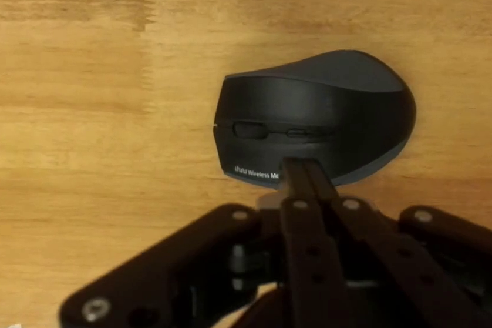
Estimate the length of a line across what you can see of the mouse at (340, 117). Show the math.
Real span ≈ 10.2 cm
Edges: (217, 146), (414, 100)
Span in pixels = √((414 − 217)² + (146 − 100)²) = 202 px
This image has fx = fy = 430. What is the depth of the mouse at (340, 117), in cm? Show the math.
Depth = focal length × real span / span in pixels = 430 × 10.2 / 202 = 21.7 cm
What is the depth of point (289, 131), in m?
0.208
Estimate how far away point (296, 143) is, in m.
0.208
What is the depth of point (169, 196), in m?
0.253
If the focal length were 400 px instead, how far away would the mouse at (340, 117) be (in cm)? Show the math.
Depth = focal length × real span / span in pixels = 400 × 10.2 / 202 = 20.2 cm
